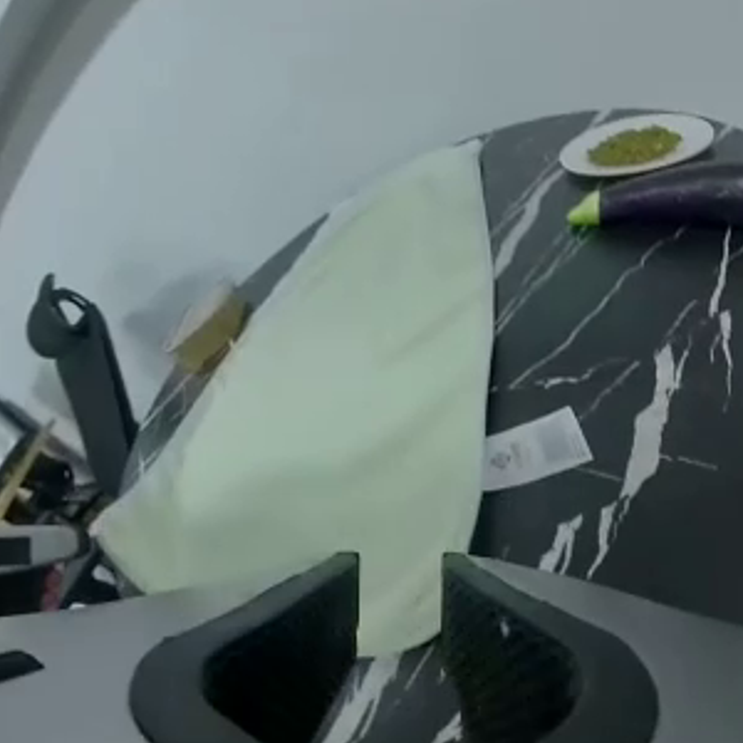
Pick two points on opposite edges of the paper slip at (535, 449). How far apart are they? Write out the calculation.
Physical span: about 5.1 cm
Edge pixels: (484, 470), (581, 432)
Span in pixels = sqrt((581 - 484)^2 + (470 - 432)^2) = 104 px
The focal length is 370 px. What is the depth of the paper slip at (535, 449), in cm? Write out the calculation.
Distance from the camera = focal length * physical span / span in pixels = 370 * 5.1 / 104 = 18.1 cm
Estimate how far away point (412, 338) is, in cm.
27.9
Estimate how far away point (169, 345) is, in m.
0.51
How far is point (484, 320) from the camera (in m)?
0.26
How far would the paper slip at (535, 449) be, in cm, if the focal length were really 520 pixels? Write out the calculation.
Distance from the camera = focal length * physical span / span in pixels = 520 * 5.1 / 104 = 25.5 cm
